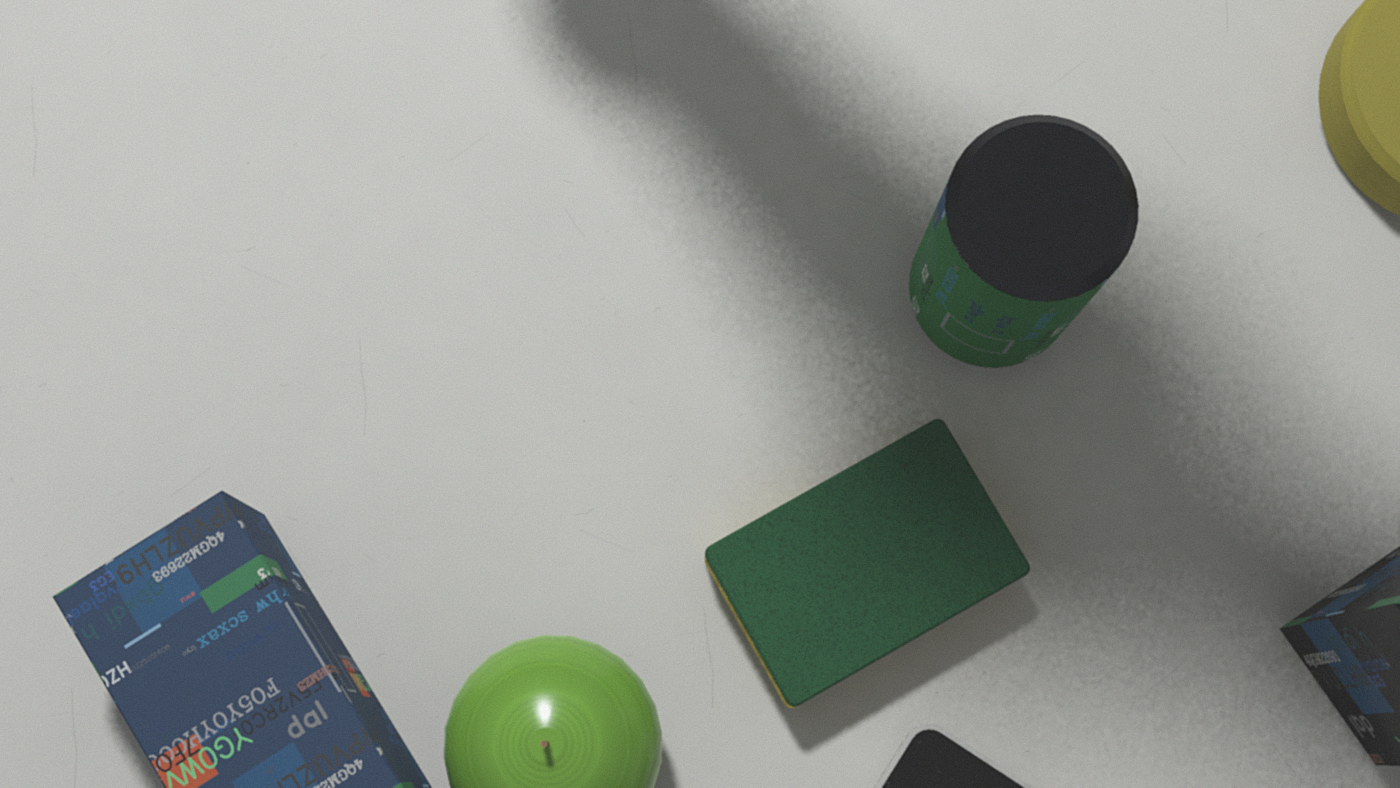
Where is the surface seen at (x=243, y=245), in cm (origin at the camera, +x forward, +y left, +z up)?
(77.5, 18.4, 6.0)

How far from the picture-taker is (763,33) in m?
0.792

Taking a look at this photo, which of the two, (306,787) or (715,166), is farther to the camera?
(715,166)

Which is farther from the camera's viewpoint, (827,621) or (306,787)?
(827,621)

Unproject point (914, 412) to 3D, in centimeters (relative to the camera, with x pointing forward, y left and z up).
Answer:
(76.3, -8.5, -0.7)

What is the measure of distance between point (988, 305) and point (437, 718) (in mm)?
264

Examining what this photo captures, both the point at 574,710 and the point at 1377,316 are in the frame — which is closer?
the point at 574,710

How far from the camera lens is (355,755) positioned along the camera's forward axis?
26.28 inches

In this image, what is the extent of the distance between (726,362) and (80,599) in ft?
0.852

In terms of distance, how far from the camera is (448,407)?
0.763m

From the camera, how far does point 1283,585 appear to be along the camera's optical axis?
29.55 inches

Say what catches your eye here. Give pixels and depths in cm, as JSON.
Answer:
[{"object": "sponge", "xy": [865, 562], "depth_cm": 72.3}]

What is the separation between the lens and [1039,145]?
65.6cm

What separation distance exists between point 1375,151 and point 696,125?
0.267 metres

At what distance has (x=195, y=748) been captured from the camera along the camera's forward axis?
0.668 metres

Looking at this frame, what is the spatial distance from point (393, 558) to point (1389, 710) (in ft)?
1.230

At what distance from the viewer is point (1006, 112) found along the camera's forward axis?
2.579 feet

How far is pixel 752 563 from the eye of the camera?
723 millimetres
